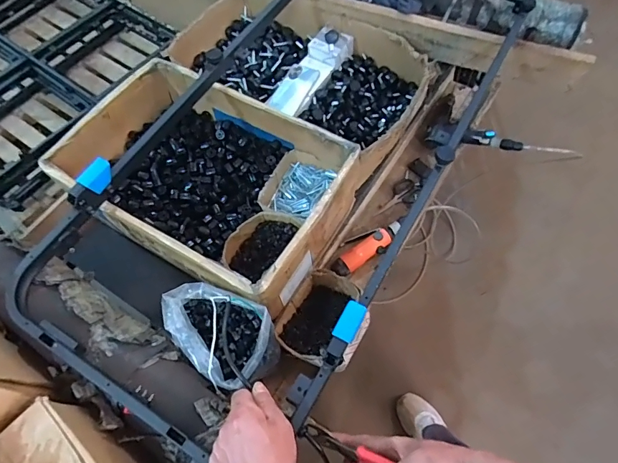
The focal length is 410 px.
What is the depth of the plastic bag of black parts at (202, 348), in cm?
67.2
